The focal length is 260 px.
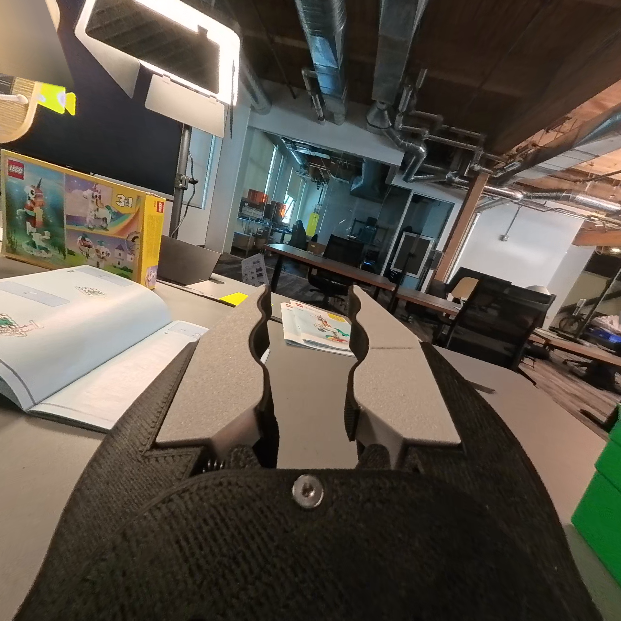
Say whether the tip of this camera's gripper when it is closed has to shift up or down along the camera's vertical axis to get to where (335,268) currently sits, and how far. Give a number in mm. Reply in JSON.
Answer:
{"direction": "up", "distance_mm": 341}

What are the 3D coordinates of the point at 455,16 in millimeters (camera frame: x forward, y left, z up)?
(2575, -1433, 2910)

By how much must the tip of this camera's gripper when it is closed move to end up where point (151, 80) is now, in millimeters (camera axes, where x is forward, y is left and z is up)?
(436, 359, 507)

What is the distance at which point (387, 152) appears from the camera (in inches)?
175.47

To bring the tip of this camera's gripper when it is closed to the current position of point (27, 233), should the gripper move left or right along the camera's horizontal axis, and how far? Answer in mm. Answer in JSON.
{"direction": "left", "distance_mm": 390}

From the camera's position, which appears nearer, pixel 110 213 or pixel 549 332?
pixel 110 213

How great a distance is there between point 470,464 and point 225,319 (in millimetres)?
90

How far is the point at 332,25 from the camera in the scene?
7.895ft

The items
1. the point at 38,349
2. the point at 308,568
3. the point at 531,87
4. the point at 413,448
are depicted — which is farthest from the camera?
the point at 531,87

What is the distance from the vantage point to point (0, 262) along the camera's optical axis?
1.155ft

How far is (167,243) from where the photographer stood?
0.56 metres

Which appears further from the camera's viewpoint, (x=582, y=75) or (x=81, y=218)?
(x=582, y=75)

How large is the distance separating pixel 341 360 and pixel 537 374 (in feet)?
15.16

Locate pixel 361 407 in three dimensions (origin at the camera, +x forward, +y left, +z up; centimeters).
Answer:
(7.1, -1.4, -2.6)

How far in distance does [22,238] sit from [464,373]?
714 mm

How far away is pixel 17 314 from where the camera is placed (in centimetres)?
19.5

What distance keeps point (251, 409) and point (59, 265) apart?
465 millimetres

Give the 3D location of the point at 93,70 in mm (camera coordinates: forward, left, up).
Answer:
(1016, 847, 936)

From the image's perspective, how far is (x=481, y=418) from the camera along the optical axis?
0.221 ft

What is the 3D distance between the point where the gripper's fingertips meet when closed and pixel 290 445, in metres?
0.13

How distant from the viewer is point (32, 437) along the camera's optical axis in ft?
0.50

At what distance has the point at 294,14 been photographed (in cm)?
293.1

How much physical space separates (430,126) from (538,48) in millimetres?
1508

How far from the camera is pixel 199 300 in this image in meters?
0.43

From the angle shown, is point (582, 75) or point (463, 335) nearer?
point (463, 335)

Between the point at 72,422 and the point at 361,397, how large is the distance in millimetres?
199

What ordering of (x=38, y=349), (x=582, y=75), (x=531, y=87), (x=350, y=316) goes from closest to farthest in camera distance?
(x=350, y=316)
(x=38, y=349)
(x=582, y=75)
(x=531, y=87)
